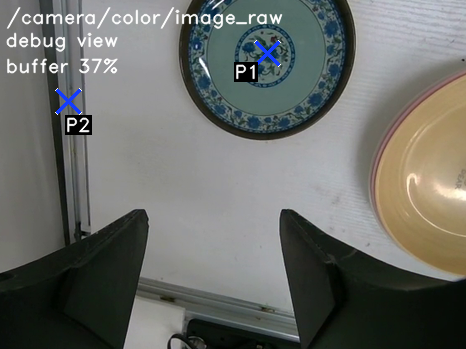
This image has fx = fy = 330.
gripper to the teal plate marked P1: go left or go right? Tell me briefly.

Right, judging by the image.

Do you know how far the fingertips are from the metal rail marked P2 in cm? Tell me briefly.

Something like 29.0 cm.

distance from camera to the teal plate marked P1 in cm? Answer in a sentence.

That's 28.9 cm.

